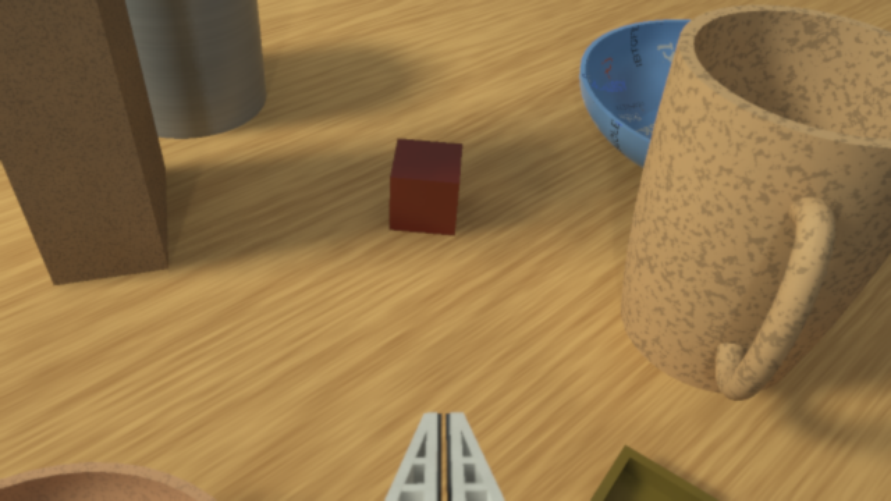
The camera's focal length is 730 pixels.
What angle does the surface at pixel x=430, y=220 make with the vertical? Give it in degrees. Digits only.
0

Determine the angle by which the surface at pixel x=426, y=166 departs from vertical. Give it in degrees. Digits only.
90

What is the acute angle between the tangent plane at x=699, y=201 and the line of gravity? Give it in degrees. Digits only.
2

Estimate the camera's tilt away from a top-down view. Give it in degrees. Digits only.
48

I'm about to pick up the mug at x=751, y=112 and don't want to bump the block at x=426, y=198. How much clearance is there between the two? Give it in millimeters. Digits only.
78

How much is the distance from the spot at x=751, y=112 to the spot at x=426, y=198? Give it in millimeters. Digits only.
158

